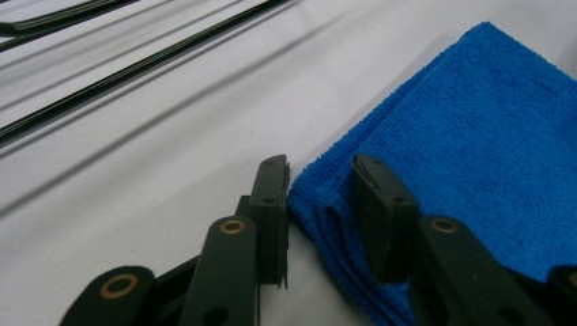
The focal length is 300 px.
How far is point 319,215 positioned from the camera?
87 mm

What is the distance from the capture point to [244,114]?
0.408ft

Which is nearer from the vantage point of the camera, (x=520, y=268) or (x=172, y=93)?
(x=520, y=268)

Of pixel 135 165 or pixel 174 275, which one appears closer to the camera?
pixel 174 275

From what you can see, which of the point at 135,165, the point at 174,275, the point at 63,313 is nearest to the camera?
the point at 174,275

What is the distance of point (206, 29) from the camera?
14.1 centimetres

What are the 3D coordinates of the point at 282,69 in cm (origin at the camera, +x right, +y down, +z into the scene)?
(-0.2, -4.4, 13.8)

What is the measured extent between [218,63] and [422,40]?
0.373 feet

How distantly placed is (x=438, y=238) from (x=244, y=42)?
120mm

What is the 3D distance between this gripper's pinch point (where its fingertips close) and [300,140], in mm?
20

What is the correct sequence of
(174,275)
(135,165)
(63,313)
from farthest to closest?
(135,165) → (63,313) → (174,275)

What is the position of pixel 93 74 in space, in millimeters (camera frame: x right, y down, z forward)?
(-80, -37, 121)

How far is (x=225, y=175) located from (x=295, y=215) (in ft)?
0.12

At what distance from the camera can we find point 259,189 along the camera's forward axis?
0.08 metres

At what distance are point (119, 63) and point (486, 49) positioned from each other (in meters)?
0.17

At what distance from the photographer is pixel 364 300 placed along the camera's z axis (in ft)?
0.29

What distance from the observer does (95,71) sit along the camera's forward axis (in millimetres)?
122

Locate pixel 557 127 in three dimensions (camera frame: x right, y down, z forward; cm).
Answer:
(11.2, -1.5, 12.2)

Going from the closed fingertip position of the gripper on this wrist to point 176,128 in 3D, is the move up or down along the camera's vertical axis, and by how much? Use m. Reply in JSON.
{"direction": "up", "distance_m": 0.020}

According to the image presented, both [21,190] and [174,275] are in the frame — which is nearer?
[174,275]

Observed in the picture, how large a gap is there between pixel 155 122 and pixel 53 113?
37 mm

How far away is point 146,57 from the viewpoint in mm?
128

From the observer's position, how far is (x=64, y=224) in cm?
9.6

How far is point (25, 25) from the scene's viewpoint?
0.411ft

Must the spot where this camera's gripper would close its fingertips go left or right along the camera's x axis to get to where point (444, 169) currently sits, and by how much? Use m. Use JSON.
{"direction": "right", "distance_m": 0.043}

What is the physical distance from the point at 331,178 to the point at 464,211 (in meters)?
0.04

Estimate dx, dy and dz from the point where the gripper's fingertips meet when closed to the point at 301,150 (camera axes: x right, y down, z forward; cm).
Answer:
(-0.5, -1.2, 0.9)
